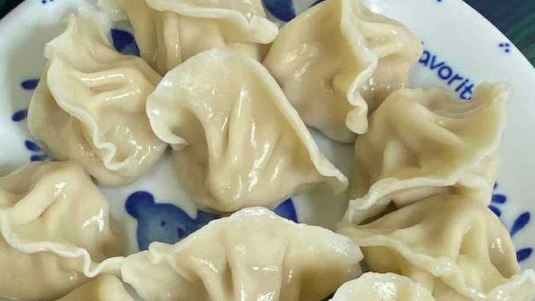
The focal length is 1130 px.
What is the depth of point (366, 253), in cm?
35.1
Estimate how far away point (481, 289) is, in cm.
33.3
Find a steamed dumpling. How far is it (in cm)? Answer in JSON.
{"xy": [241, 276], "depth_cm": 34.0}
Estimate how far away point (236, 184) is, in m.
0.353
